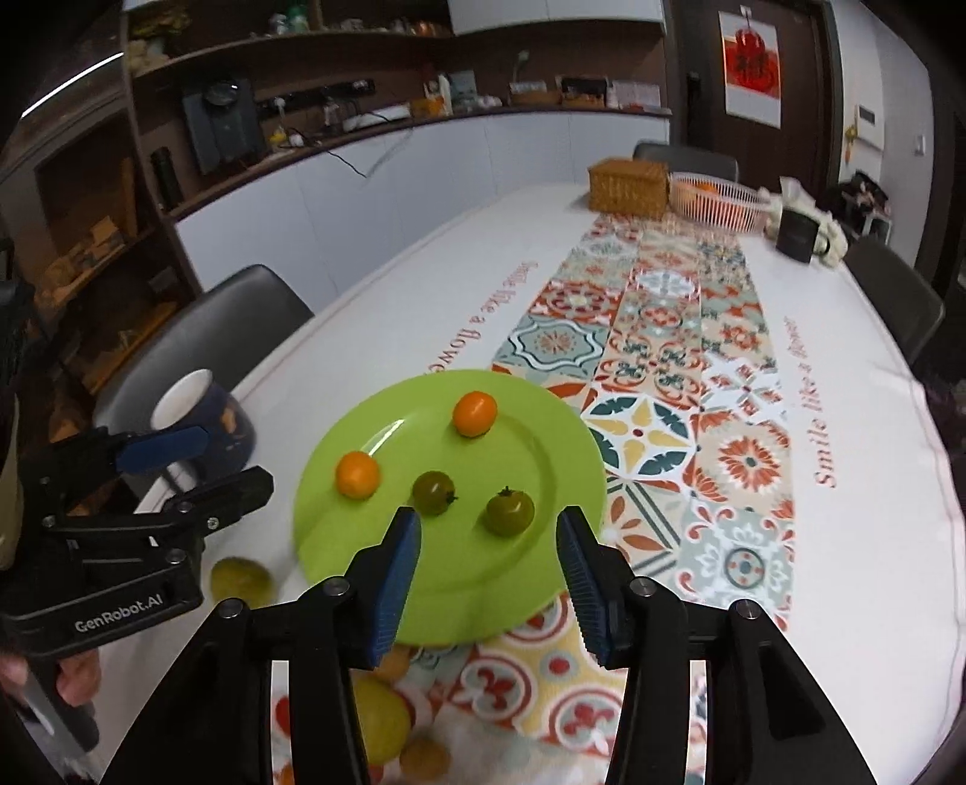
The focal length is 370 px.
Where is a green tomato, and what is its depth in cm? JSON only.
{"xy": [511, 508], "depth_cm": 21.6}
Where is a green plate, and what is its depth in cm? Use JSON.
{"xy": [477, 584], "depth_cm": 20.2}
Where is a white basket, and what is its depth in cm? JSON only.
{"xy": [736, 208], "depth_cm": 53.6}
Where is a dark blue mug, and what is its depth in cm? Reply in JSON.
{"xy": [229, 459], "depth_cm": 28.0}
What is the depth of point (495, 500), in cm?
22.3
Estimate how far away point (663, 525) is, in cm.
22.1
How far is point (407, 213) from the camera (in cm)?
121.4
